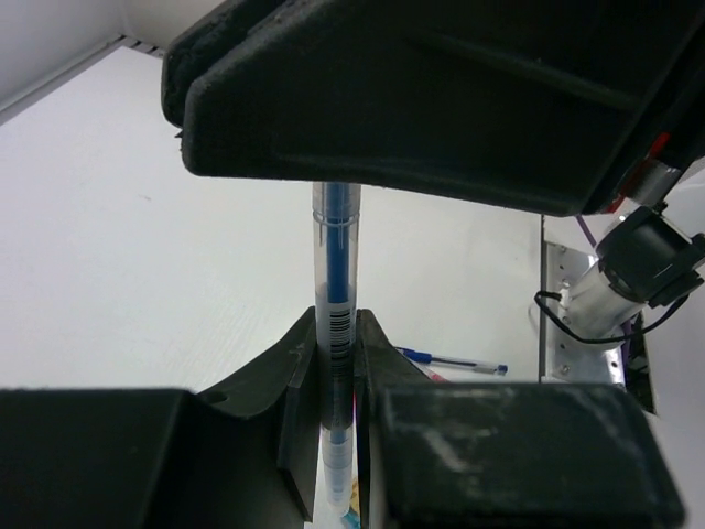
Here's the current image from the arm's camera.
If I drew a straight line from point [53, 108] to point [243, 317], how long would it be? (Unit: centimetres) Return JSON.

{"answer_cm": 41.5}

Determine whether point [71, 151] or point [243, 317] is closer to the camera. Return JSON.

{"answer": "point [243, 317]"}

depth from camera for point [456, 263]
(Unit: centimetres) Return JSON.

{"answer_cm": 53.0}

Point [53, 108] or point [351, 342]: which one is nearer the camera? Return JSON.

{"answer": "point [351, 342]"}

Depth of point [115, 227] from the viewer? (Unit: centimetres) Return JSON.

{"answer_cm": 46.6}

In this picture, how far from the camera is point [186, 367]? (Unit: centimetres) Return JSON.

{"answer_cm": 38.8}

